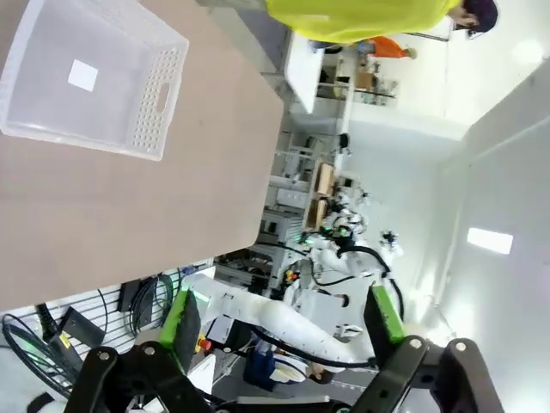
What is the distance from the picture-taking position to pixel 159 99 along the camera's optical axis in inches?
19.44

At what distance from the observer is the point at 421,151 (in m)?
3.916

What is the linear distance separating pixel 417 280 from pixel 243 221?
13.534 ft

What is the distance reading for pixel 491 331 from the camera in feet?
5.800

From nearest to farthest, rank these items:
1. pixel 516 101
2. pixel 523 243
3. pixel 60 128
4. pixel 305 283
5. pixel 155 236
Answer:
pixel 60 128, pixel 155 236, pixel 523 243, pixel 516 101, pixel 305 283

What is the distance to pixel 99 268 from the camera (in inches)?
18.79

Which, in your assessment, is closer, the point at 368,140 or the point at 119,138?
the point at 119,138

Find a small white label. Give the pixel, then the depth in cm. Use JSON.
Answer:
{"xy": [83, 74], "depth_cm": 36.0}

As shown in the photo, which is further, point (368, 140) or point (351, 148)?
point (351, 148)

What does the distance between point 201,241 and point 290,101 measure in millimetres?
3270

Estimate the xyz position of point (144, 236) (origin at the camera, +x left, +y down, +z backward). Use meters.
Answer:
(0.259, 0.051, -0.587)

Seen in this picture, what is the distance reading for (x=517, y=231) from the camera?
5.744ft

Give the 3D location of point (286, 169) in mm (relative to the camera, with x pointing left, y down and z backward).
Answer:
(-164, -561, -4175)

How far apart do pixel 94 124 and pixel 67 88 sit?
7.8 cm

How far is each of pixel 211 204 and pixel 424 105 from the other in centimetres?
389.7

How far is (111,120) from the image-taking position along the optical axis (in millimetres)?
440

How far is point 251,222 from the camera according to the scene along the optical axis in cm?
113.9

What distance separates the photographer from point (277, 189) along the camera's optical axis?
131.20 inches
